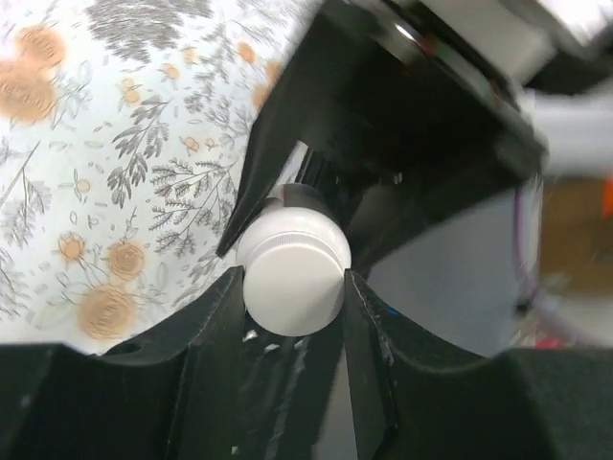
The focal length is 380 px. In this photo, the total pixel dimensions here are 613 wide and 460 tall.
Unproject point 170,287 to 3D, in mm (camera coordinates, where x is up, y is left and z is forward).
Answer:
(-45, 107, 312)

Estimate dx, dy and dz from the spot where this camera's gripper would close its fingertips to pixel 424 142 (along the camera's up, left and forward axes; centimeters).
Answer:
(5.7, -5.5, 1.0)

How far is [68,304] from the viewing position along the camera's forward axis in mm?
266

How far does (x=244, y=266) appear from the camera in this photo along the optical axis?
14.6cm

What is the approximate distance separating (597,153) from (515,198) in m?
0.478

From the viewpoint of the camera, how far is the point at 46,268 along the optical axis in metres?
0.261

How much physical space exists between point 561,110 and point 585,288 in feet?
6.432

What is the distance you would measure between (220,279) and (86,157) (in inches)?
8.80

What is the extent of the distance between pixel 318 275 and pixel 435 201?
0.194ft

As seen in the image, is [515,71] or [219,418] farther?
[515,71]

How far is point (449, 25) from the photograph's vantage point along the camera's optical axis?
0.405ft

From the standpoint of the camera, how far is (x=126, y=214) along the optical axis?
0.300 metres

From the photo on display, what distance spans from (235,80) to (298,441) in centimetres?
36.6

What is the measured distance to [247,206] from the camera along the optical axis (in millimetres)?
168

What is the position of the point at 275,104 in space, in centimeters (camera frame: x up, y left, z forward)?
(5.0, 0.9, 14.5)

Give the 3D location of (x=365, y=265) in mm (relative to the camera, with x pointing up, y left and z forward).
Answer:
(-15, -31, 178)

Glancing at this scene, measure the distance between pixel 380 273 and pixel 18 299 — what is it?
37.0cm

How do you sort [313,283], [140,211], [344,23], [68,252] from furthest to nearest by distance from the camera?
[140,211], [68,252], [313,283], [344,23]

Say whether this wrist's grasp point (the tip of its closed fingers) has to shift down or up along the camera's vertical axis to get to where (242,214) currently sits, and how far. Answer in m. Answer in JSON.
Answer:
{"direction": "up", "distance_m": 0.027}

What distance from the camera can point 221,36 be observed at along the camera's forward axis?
1.248ft

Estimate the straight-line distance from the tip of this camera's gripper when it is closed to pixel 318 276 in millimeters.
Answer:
14

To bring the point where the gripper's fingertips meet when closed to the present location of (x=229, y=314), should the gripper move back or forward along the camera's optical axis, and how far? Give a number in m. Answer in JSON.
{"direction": "back", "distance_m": 0.052}

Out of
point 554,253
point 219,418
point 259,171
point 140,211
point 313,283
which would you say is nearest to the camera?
point 219,418

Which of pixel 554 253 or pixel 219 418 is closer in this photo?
pixel 219 418

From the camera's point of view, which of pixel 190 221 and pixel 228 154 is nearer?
pixel 190 221

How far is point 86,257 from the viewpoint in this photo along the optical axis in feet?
0.911

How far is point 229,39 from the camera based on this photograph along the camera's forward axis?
1.265 feet
